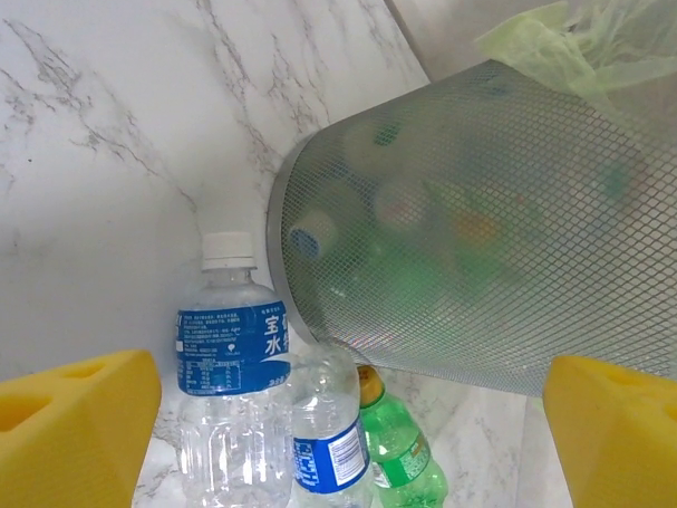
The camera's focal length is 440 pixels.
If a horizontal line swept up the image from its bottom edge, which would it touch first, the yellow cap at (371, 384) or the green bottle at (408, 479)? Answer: the green bottle
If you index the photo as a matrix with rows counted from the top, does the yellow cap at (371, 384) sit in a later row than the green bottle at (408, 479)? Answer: no
